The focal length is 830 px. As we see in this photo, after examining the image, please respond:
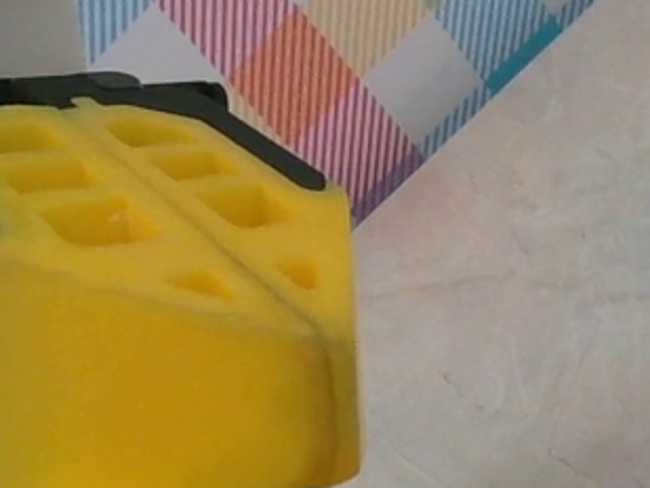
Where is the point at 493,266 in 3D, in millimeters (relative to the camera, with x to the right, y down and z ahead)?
(113, 15, 570)

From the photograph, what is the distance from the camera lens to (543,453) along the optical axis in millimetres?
436

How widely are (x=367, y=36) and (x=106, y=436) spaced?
694 millimetres

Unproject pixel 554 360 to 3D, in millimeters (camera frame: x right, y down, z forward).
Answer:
(128, 66, 476)

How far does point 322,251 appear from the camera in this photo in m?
0.089

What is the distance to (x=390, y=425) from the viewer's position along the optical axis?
52.6 cm

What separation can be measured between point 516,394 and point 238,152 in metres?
0.397

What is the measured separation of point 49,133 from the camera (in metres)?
0.103

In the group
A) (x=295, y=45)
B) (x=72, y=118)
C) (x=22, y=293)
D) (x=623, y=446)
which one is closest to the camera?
(x=22, y=293)

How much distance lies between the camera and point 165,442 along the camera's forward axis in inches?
2.92

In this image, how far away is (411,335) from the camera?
0.575 metres

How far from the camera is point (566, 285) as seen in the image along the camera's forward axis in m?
0.510

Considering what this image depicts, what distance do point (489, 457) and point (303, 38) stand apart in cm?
40.8

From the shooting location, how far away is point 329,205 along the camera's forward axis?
0.100 m

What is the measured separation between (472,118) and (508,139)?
2.69 inches

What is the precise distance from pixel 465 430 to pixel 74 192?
0.425m

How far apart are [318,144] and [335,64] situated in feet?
0.239

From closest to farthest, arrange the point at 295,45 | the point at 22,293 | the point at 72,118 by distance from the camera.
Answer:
the point at 22,293 → the point at 72,118 → the point at 295,45

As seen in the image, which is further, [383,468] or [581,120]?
[581,120]

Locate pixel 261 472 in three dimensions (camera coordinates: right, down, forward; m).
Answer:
(-0.006, 0.021, 0.074)

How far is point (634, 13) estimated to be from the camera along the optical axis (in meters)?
0.668

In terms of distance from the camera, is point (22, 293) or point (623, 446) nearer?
point (22, 293)

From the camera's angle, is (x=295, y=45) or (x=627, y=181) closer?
(x=627, y=181)
